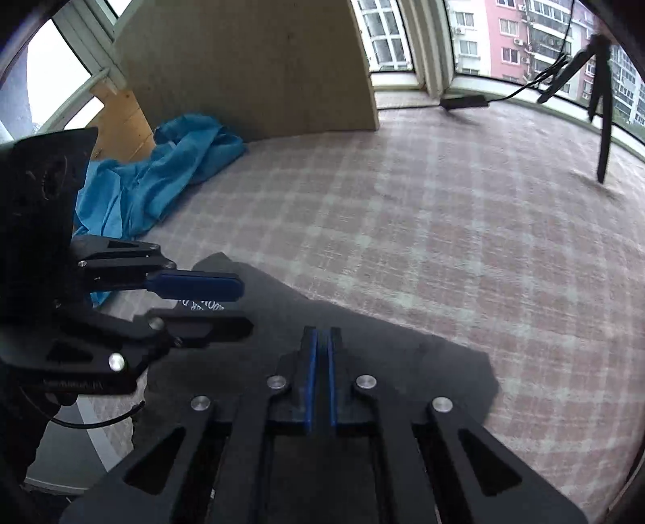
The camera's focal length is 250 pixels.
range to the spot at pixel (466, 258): 172 mm
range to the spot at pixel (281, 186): 283 mm
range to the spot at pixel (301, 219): 246 mm
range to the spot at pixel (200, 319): 120 mm
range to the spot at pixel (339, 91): 250 mm
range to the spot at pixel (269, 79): 260 mm
